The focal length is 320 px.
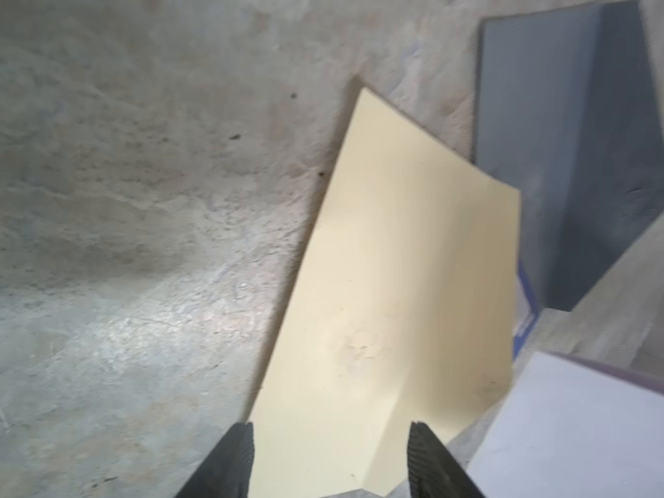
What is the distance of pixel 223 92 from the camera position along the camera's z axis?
0.115 meters

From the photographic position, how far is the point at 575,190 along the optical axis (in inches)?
10.38

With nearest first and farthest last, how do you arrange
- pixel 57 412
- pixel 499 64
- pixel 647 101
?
1. pixel 57 412
2. pixel 499 64
3. pixel 647 101

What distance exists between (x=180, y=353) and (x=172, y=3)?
0.389ft

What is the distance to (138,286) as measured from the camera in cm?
12.0

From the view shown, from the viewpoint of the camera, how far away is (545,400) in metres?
0.134

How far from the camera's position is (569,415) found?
5.18 inches

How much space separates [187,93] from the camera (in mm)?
110

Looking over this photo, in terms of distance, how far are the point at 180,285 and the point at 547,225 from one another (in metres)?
0.271

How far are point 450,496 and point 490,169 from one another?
0.178 meters

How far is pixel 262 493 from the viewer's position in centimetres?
18.7

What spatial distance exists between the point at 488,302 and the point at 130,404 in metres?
0.206

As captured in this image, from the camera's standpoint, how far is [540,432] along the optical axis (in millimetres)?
143

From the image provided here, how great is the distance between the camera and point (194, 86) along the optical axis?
0.110m

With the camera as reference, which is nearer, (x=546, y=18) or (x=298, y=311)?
(x=298, y=311)

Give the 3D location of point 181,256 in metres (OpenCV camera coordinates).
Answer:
(-0.058, 0.003, 0.125)

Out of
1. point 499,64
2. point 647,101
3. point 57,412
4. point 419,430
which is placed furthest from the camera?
point 647,101

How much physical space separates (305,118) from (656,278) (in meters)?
0.606

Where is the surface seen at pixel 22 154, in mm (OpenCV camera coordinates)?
(-89, -26, 94)

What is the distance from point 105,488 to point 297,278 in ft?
0.382

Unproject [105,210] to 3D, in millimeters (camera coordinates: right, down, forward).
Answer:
(-75, -12, 108)

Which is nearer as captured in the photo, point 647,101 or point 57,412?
point 57,412

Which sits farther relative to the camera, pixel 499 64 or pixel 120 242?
pixel 499 64
